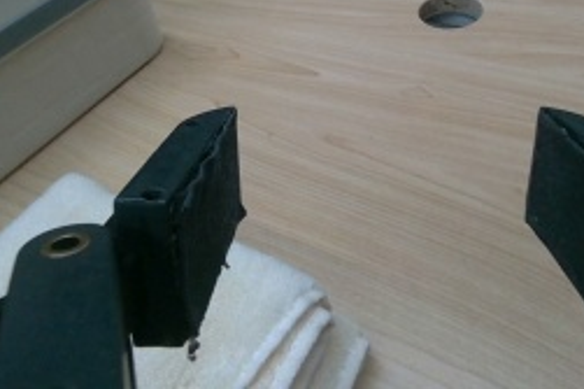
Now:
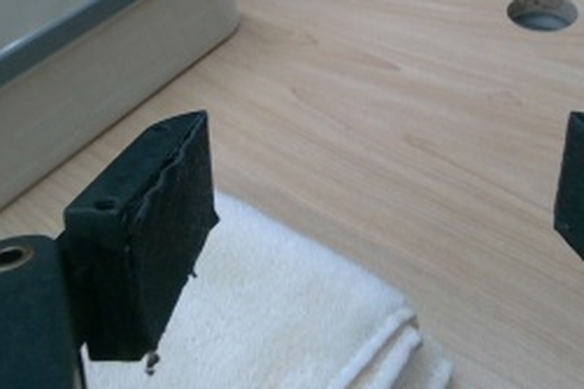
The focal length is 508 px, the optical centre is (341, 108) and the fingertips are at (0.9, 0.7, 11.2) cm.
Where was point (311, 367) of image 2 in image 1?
[225, 357]
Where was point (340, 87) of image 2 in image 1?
[263, 96]
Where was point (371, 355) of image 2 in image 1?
[280, 337]
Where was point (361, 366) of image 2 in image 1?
[272, 349]
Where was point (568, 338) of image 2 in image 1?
[478, 306]
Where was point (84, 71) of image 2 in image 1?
out of view
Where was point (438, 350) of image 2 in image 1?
[354, 330]
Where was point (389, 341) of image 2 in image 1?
[299, 322]
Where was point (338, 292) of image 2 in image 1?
[250, 283]
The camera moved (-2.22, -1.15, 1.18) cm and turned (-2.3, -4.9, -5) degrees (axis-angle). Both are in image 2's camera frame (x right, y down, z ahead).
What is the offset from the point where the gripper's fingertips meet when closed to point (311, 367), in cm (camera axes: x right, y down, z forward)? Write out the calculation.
Match in image 1: (225, 357)
Lens distortion: small
Without the rotation = (225, 357) rotated by (2.3, 4.9, 5) degrees = (252, 319)
Shift in x = 252 - 311 = -59 px
Pixels from centre = 252 - 341 = -89 px
Depth = (focal length × move right - pixels from centre × move ahead) / shift = (508 × (-2.22) - (-89) × 1.18) / (-59) = (-1127.76 - (-105.02)) / (-59) = -1022.74 / (-59) = 17.3 cm
Right of the camera = (x - centre x) × depth / focal length = (311 - 341) × 17.3 / 508 = -1.0 cm
Down from the camera = (y - centre y) × depth / focal length = (367 - 108) × 17.3 / 508 = 8.8 cm
From the fingertips = (right, down, depth) - fingertips = (-1.0, 8.8, 17.3) - (0.9, 0.7, 11.2) = (-1.9, 8.1, 6.1) cm
Would the fingertips close on that exact spot? no
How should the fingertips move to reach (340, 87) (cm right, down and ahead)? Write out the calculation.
Match in image 1: (263, 96)
Lens distortion: small
Without the rotation = (263, 96) rotated by (2.3, 4.9, 5) degrees = (309, 71)
Shift in x = 309 - 340 = -31 px
Pixels from centre = 309 - 341 = -32 px
Depth = (focal length × move right - pixels from centre × move ahead) / shift = (508 × (-2.22) - (-32) × 1.18) / (-31) = (-1127.76 - (-37.76)) / (-31) = -1090 / (-31) = 35.2 cm
Right of the camera = (x - centre x) × depth / focal length = (340 - 341) × 35.2 / 508 = -0.1 cm
Down from the camera = (y - centre y) × depth / focal length = (87 - 108) × 35.2 / 508 = -1.5 cm
From the fingertips = (right, down, depth) - fingertips = (-0.1, -1.5, 35.2) - (0.9, 0.7, 11.2) = (-1.0, -2.2, 24.0) cm
Would the fingertips close on that exact spot? no
